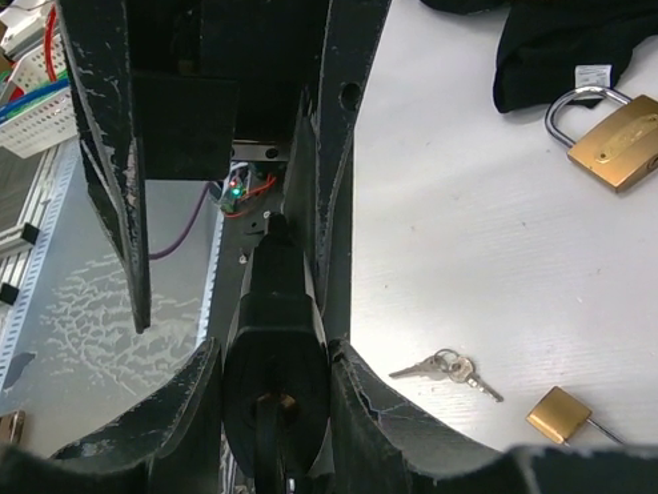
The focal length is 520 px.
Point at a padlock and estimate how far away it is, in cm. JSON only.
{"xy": [645, 132], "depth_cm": 36.7}
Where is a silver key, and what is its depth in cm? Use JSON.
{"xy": [461, 372], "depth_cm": 37.8}
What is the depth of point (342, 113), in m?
0.17
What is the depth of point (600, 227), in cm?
37.2
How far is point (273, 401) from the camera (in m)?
0.10
